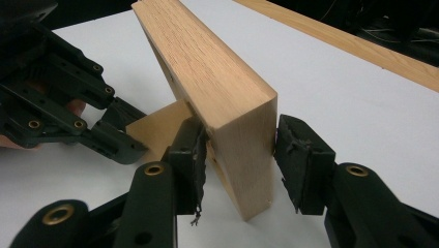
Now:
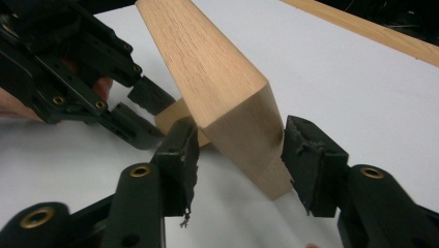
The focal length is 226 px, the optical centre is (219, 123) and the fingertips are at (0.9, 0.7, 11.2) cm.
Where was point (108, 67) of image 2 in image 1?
[78, 89]
